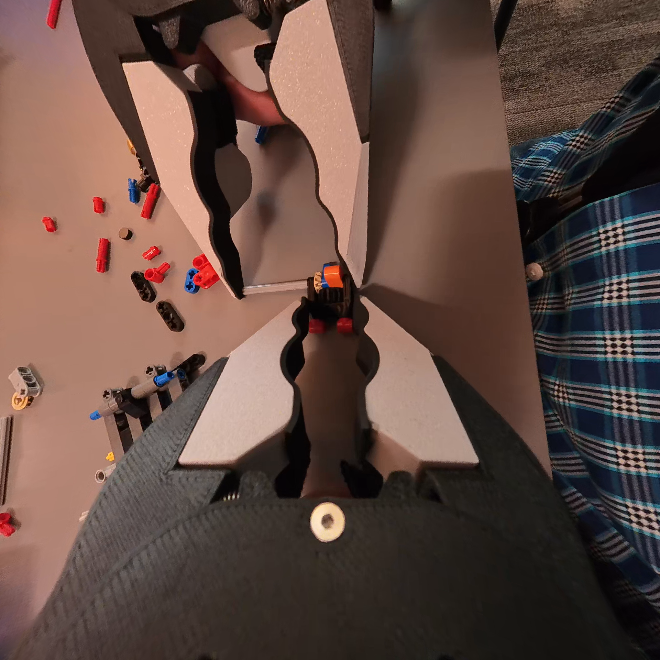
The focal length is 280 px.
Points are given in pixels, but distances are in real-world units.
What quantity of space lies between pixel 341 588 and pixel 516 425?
12.6 centimetres

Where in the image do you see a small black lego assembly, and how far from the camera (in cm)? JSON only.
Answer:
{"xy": [330, 298], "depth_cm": 14.8}

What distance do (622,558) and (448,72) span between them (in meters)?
0.271

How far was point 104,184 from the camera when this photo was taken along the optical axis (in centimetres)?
20.0

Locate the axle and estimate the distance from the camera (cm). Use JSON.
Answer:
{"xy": [275, 286], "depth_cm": 16.2}

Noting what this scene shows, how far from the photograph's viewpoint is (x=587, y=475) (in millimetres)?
129

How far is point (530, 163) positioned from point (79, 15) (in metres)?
0.294

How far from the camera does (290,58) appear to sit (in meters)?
0.093

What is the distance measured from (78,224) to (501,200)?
27.7 cm

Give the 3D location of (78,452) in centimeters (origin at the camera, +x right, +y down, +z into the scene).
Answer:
(-15.7, 7.6, 17.3)

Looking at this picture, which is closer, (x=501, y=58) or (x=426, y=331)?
(x=426, y=331)

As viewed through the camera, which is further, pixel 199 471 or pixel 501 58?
pixel 501 58

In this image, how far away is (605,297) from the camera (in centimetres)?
10.4

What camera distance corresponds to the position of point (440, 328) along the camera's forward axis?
0.475 feet

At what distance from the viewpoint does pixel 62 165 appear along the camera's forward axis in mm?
211

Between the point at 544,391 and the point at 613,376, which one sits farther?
the point at 544,391

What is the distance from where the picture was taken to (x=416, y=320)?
14.8cm

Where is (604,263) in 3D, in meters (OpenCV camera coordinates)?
(0.104, -0.025, 0.105)

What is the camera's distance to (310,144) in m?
0.106
